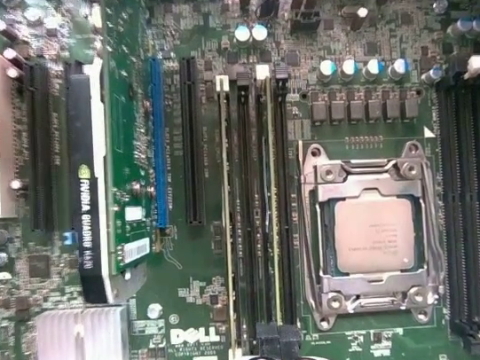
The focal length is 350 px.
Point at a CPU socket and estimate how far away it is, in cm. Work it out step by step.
Position in the image: (373, 255)
Opposite edges: (365, 160), (377, 311)
Apparent span = √((377 − 365)² + (311 − 160)²) = 151 px
Physical span ≈ 8.4 cm
Depth = focal length × physical span ÷ apparent span = 350 × 8.4 ÷ 151 = 19.5 cm
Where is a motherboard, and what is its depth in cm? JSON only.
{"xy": [209, 164], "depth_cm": 19.5}
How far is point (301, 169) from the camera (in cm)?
19.3
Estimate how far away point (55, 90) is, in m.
0.192
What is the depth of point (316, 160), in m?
0.197
